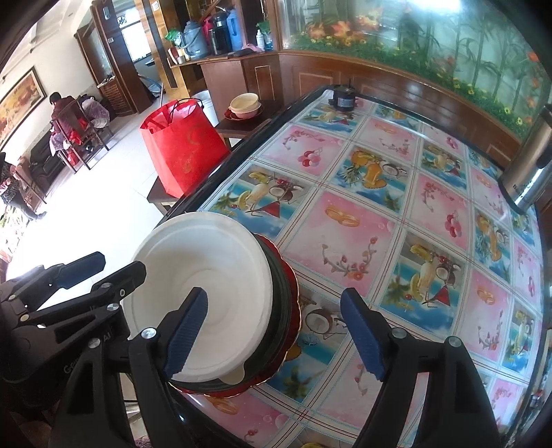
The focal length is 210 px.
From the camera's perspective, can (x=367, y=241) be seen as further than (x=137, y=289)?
Yes

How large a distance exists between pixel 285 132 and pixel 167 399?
0.466 metres

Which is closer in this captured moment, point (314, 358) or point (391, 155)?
point (314, 358)

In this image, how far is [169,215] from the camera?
336mm

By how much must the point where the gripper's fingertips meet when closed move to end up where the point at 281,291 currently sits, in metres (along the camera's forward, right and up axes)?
(0.059, 0.006, -0.016)

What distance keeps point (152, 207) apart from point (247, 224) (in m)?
1.356

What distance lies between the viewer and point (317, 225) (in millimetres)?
297

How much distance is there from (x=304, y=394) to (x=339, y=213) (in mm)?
250

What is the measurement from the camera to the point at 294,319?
7.44 inches

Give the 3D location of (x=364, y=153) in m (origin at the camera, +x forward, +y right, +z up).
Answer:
(0.366, 0.176, 0.155)

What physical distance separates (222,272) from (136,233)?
4.559ft

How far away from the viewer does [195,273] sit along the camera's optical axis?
0.210 metres

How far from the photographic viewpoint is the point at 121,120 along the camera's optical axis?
2.585 meters

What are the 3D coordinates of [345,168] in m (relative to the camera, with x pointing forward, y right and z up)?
(0.350, 0.126, 0.115)

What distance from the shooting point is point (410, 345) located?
2.49 inches

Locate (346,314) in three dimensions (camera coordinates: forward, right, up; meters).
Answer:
(0.104, 0.039, -0.044)

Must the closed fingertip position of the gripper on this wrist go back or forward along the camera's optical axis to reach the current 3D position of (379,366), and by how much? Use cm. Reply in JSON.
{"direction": "back", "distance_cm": 6.7}

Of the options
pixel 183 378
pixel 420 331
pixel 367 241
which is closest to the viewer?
pixel 183 378

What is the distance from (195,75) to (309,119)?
1830mm

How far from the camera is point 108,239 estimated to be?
127.8 cm

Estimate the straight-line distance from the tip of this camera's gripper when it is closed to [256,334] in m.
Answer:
0.040

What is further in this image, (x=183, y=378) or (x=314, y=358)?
(x=314, y=358)

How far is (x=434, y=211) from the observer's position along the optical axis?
28.5 centimetres

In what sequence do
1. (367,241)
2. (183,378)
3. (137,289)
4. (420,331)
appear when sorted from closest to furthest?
1. (183,378)
2. (137,289)
3. (420,331)
4. (367,241)

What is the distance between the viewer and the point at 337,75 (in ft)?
3.154

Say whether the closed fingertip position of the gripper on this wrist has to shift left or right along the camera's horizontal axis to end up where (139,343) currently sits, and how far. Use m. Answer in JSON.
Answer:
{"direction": "left", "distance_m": 0.054}

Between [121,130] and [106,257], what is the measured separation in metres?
2.333
